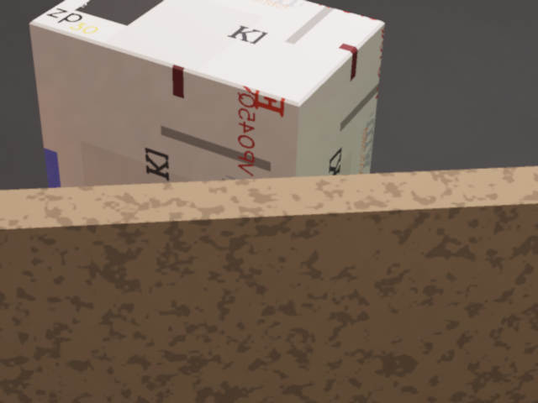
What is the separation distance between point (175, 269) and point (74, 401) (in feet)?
0.124

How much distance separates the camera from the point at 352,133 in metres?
0.347

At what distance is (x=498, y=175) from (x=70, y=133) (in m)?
0.189

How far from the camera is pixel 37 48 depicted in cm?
34.0

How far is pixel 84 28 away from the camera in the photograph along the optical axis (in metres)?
0.332

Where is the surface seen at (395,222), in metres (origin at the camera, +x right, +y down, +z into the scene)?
(0.022, 0.004, 0.191)

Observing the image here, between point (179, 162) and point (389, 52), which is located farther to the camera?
point (389, 52)

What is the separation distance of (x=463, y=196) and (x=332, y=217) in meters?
0.024

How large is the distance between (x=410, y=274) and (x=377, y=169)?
0.389 metres

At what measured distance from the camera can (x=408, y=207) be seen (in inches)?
7.46

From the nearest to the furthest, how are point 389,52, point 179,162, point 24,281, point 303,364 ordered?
point 24,281 → point 303,364 → point 179,162 → point 389,52

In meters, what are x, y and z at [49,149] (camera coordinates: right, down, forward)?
(-0.074, -0.018, 0.362)

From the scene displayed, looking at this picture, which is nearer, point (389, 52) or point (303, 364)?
point (303, 364)

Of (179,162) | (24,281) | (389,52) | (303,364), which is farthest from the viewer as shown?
(389,52)

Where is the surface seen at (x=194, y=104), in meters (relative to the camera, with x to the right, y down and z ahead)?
(-0.022, -0.029, 0.319)

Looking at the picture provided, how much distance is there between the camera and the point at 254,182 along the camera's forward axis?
194 millimetres

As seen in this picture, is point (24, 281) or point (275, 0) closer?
point (24, 281)

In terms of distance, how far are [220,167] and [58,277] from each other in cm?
14.2

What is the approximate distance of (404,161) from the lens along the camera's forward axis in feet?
1.941

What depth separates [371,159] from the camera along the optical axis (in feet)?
1.943

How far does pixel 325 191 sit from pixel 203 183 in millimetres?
22

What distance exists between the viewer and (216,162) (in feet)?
1.073

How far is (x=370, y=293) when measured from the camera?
0.200 meters
